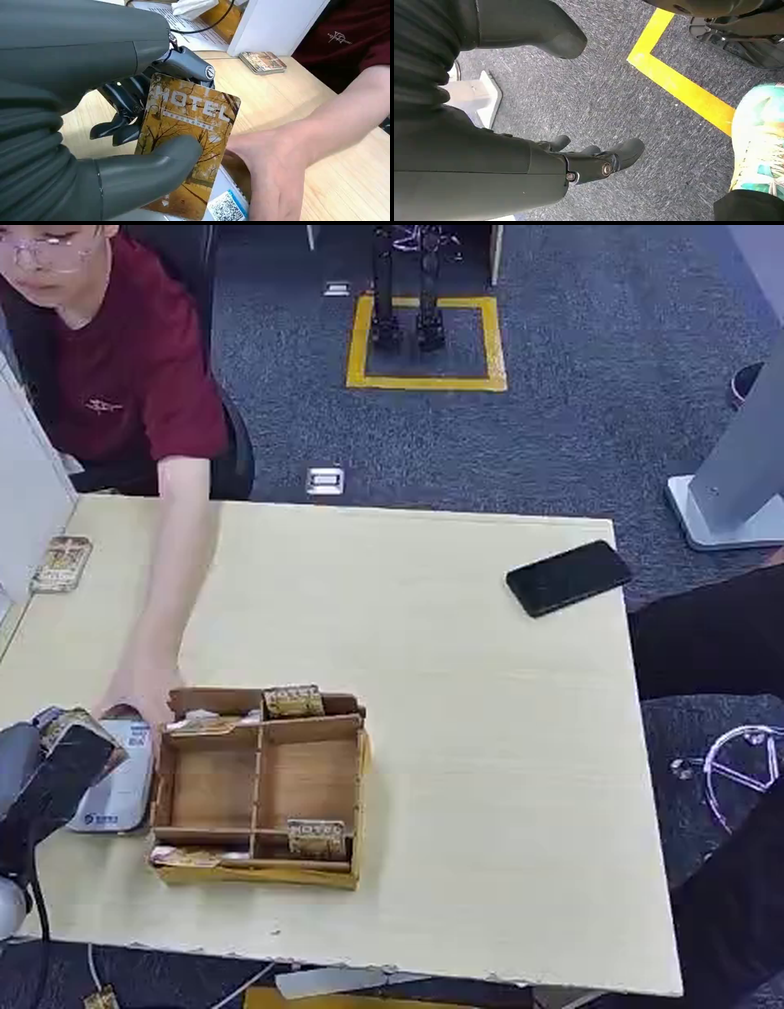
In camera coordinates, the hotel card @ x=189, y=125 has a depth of 0.175 m.
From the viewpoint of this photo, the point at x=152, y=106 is 0.173 m away.
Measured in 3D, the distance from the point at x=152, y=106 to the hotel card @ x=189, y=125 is 0.036 m.
